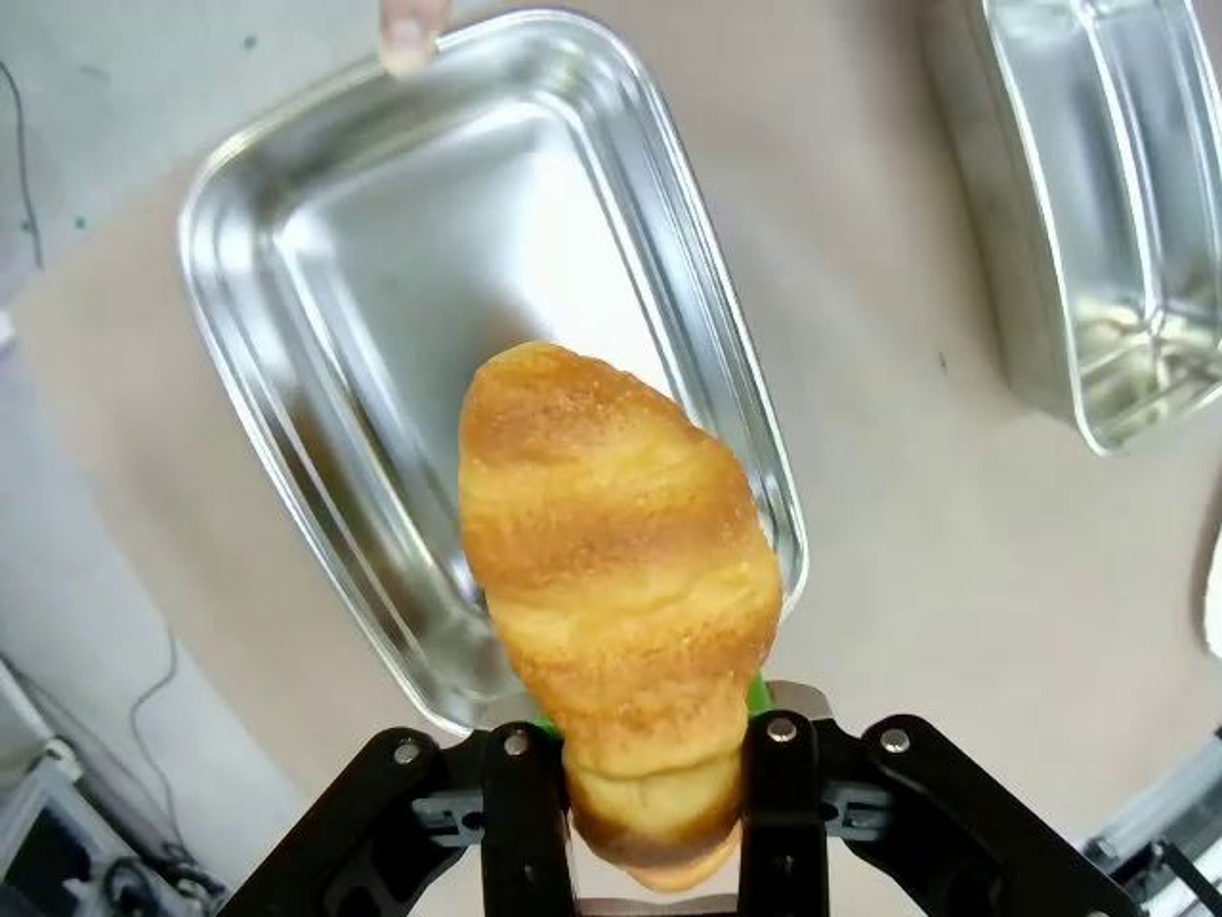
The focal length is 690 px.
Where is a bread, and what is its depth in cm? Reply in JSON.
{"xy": [625, 564], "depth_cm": 9.8}
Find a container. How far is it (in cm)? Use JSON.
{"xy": [388, 234], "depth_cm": 20.0}
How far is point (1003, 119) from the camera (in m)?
0.171
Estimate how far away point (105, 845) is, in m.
1.193
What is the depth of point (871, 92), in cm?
20.8
